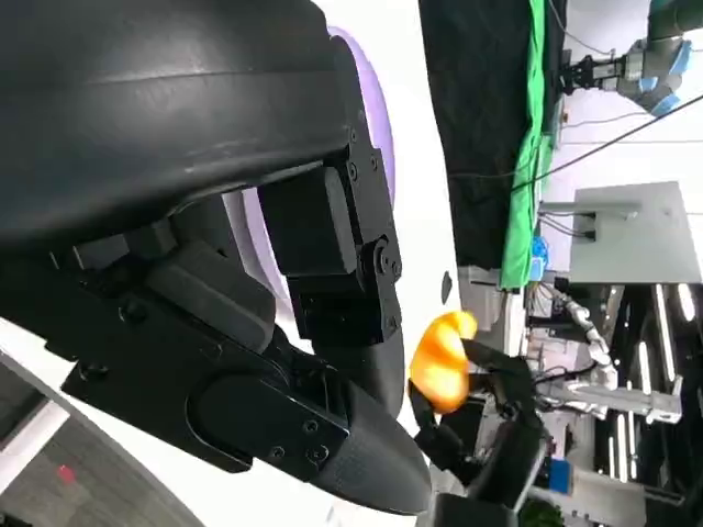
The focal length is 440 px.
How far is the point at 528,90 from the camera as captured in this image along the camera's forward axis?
88.0 cm

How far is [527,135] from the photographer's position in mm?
919
